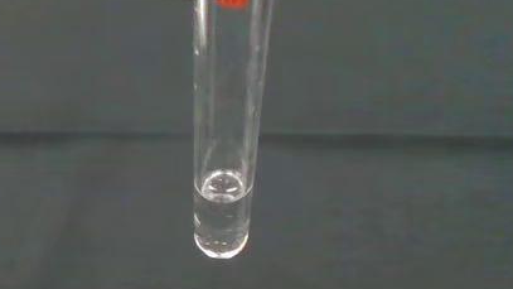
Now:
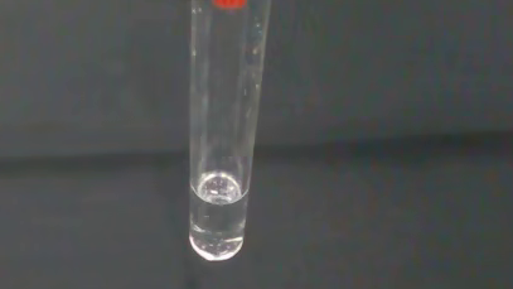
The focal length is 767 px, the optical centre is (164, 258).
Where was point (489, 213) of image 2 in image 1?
out of view
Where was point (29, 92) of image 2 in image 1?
out of view
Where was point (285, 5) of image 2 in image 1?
out of view
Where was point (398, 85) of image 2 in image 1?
out of view
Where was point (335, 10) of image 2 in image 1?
out of view
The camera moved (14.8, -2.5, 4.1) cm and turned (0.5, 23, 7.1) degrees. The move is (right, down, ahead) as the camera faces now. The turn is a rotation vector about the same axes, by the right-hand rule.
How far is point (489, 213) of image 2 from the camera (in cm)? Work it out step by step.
In image 1: out of view, so can't triangulate
Depth: about 52.9 cm
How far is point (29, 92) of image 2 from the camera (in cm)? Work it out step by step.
In image 1: out of view, so can't triangulate
Depth: about 55.3 cm
